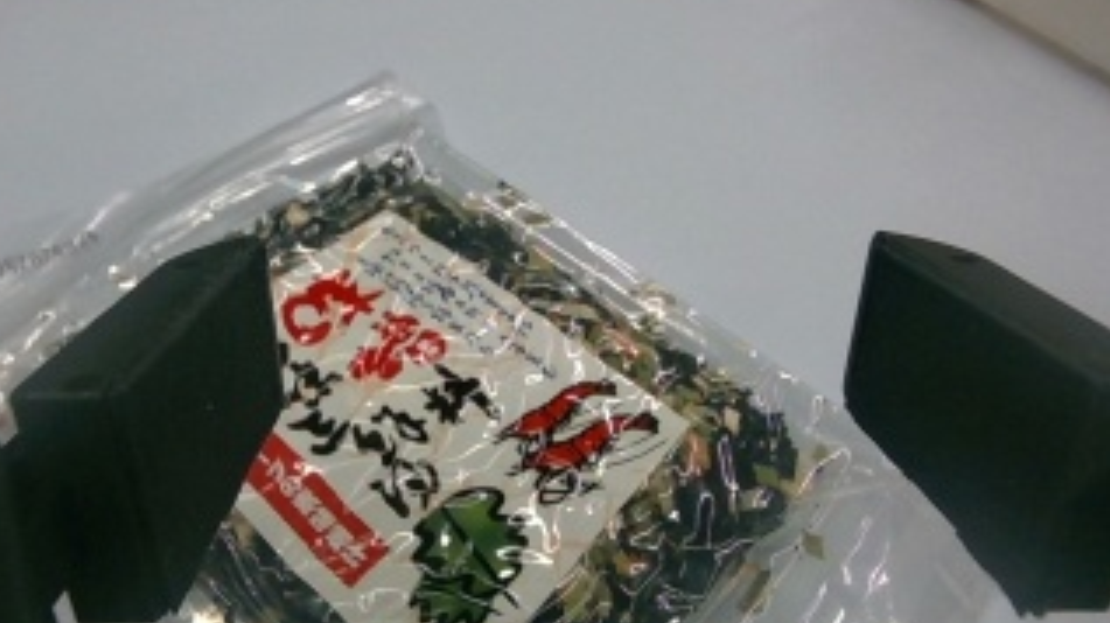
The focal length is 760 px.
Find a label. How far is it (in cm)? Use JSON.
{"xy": [463, 446], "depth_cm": 19.8}
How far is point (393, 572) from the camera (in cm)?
17.5
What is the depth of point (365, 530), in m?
0.18
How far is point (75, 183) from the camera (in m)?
0.26
